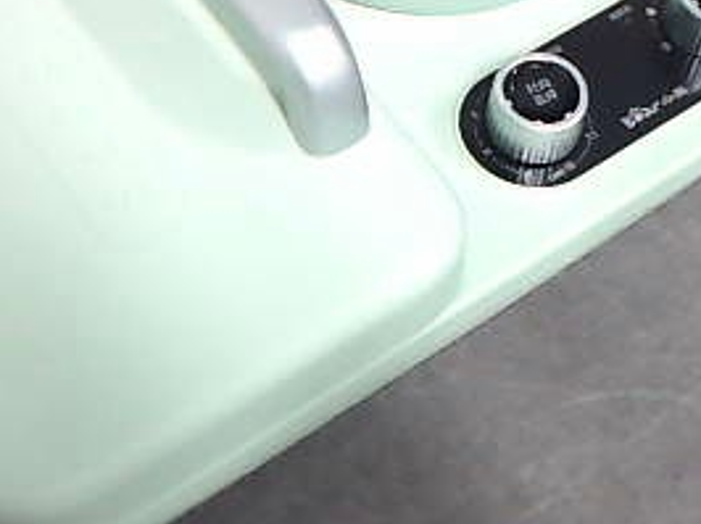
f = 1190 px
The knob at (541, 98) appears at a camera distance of 39.7cm.
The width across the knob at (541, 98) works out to 3.2cm.
